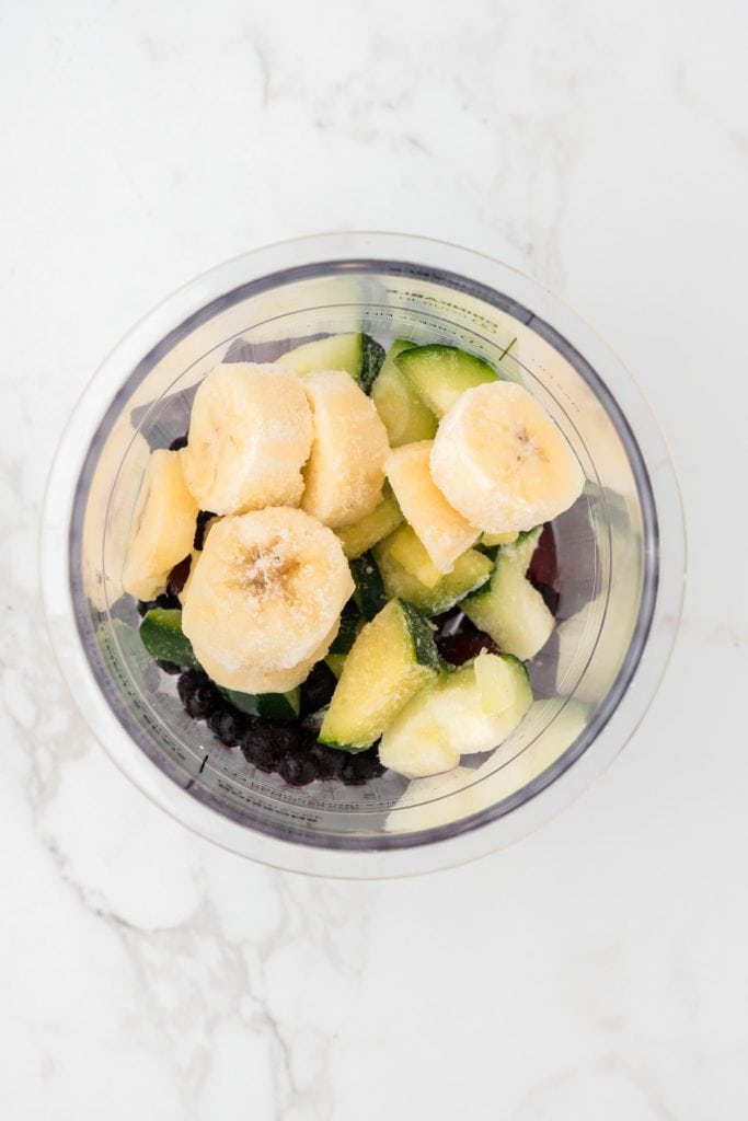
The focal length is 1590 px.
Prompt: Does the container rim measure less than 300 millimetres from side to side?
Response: Yes.

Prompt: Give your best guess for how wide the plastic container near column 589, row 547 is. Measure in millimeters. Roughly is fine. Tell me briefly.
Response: The plastic container near column 589, row 547: about 113 millimetres.

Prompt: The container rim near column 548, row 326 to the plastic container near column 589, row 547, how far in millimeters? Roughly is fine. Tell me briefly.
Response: Best guess: 41 millimetres.

